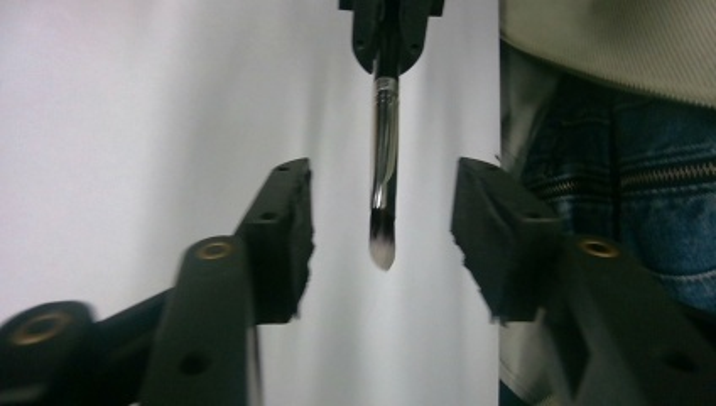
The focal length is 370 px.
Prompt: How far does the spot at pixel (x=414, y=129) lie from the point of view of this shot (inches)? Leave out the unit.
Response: 7.8

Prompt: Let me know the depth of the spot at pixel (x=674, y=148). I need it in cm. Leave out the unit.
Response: 18.4

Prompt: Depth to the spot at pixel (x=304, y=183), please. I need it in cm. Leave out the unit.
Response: 10.2

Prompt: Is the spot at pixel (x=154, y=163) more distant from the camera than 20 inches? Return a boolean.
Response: false

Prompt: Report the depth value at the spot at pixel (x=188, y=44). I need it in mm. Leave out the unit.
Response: 199

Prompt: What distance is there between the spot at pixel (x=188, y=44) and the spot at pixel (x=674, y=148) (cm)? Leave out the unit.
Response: 26.0

